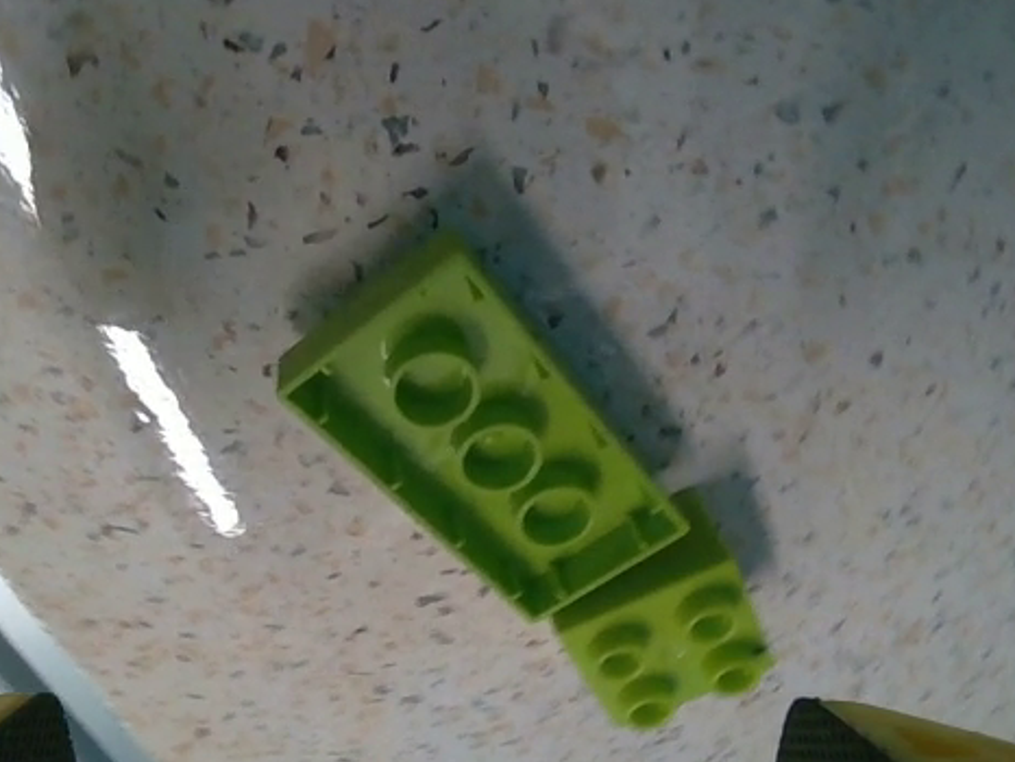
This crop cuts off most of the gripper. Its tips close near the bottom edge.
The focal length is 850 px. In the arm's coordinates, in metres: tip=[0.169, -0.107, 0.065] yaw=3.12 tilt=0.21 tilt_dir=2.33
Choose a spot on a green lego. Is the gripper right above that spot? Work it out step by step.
Green lego: at (423, 377)
Spot straight below the gripper: (384, 504)
Gap right in the image ≈ 0.006 m
Gap up in the image ≈ 0.020 m
Image right, in the arm's axes = (cos(yaw), sin(yaw)) = (cos(3.12), sin(3.12)) = (-1.000, 0.022)
Image up, in the arm's axes = (-sin(yaw), cos(yaw)) = (-0.022, -1.000)
Move = gap right * image right + gap up * image up = 0.006 * (-1.000, 0.022) + 0.020 * (-0.022, -1.000) = (-0.006, -0.020) m
New position = tip + move = (0.169, -0.107) + (-0.006, -0.020) = (0.163, -0.127) m
Distance to move = sqrt((-0.006)^2 + (-0.020)^2) = 0.021 m
Lined up (within 0.02 m)? 0.021 >= 0.02, so no
